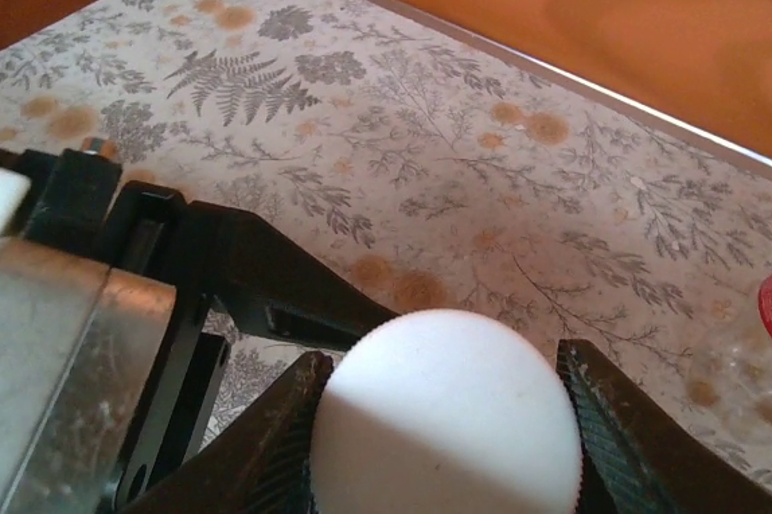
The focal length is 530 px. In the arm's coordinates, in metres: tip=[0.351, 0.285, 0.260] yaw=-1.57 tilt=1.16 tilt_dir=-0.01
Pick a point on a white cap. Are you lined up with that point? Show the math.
White cap: at (451, 413)
Where the gripper would land, going straight down: (442, 371)
Gap right in the image ≈ 0.000 m
Gap up in the image ≈ -0.012 m
Image right, in the arm's axes = (cos(yaw), sin(yaw)) = (cos(-1.57), sin(-1.57)) = (0.001, -1.000)
Image up, in the arm's axes = (-sin(yaw), cos(yaw)) = (1.000, 0.001)
Move = gap right × image right + gap up × image up = 0.000 × (0.001, -1.000) + (-0.012) × (1.000, 0.001) = (-0.012, 0.000) m
Target = tip + move = (0.351, 0.285) + (-0.012, 0.000) = (0.339, 0.285) m
Distance to move = √((-0.012)² + 0.000²) = 0.012 m
Lined up (within 0.02 m)? 0.012 < 0.02, so yes
